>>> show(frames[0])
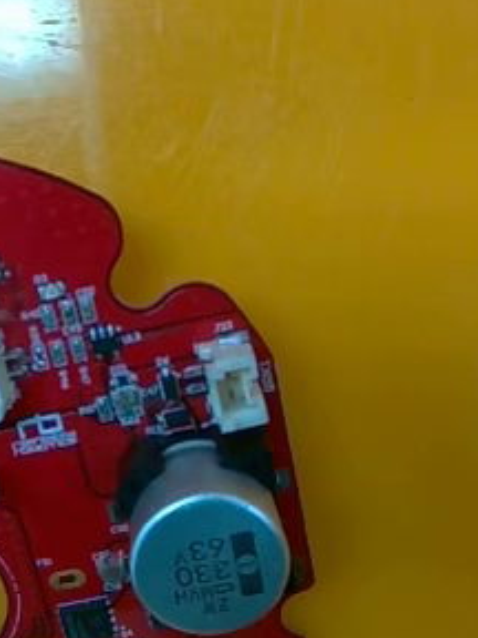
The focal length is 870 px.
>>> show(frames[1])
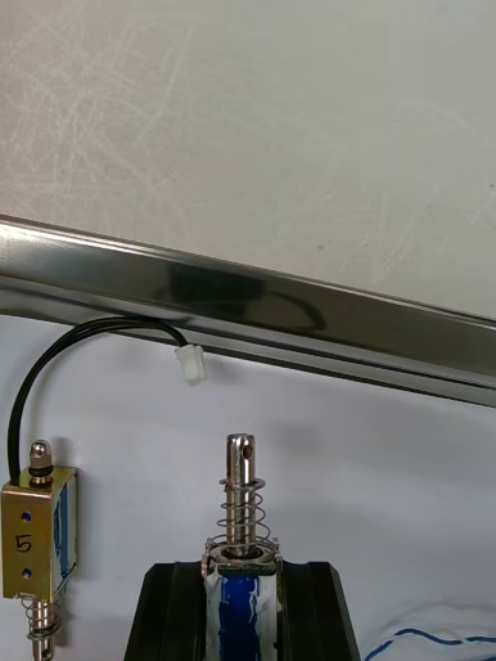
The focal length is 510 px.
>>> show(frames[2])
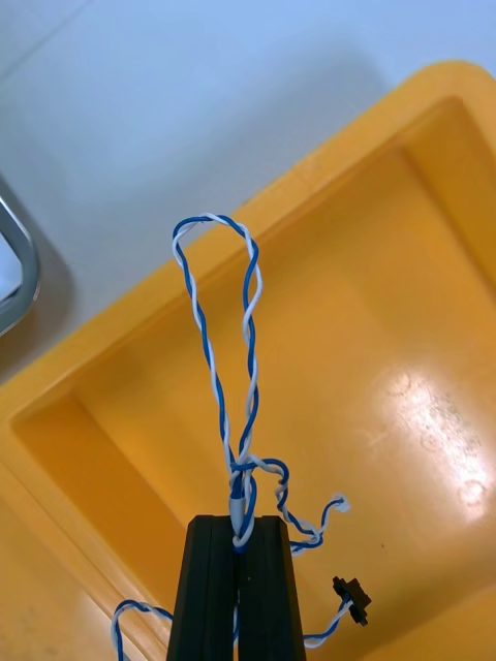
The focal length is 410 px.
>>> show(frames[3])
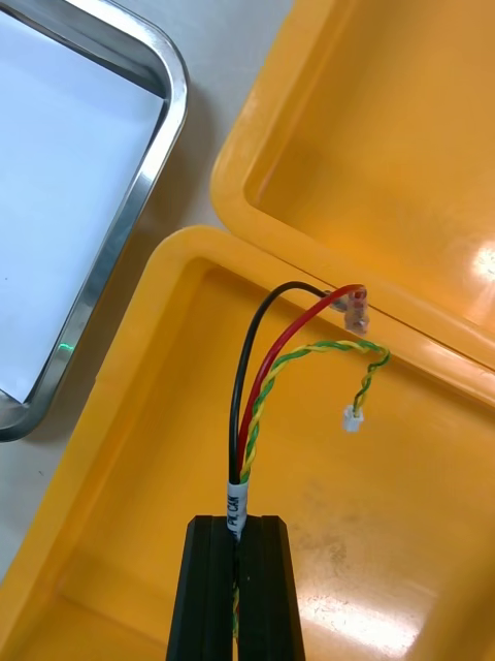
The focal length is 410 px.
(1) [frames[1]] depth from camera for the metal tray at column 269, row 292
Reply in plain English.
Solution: Judging by eye, the metal tray at column 269, row 292 is 10.5 cm from the camera.
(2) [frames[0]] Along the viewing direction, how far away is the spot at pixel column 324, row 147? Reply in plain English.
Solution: The distance between the lens and the spot at pixel column 324, row 147 is 10.6 cm.
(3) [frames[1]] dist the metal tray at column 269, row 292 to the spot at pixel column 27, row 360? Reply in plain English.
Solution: The distance separating the metal tray at column 269, row 292 and the spot at pixel column 27, row 360 is roughly 6.9 cm.
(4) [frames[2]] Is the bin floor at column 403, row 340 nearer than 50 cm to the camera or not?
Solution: Yes
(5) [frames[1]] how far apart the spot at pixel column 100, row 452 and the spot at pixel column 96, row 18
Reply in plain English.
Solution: The distance separating the spot at pixel column 100, row 452 and the spot at pixel column 96, row 18 is roughly 11.0 cm.
